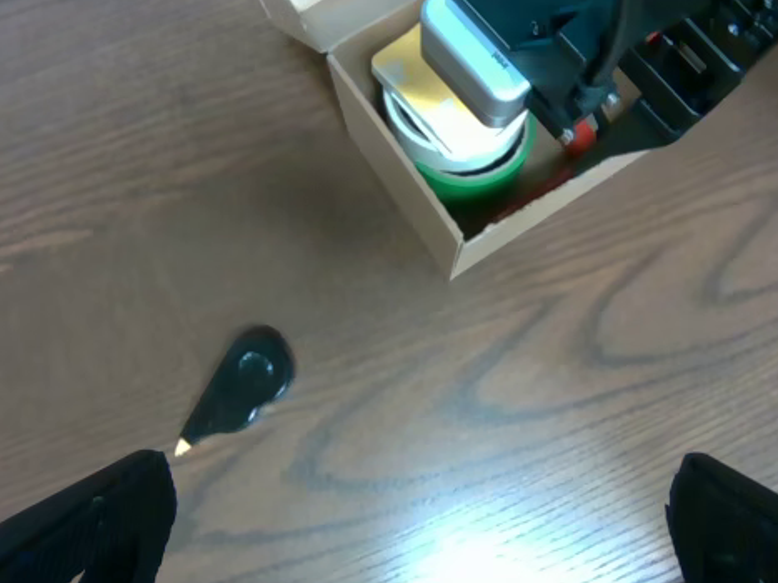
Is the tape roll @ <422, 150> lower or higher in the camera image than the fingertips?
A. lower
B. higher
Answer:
B. higher
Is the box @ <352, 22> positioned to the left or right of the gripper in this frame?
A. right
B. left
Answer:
B. left
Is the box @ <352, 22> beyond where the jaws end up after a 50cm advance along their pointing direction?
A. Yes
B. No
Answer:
B. No
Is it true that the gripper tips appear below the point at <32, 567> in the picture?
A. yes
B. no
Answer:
B. no
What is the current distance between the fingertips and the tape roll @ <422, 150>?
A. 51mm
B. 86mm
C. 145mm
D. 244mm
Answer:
D. 244mm
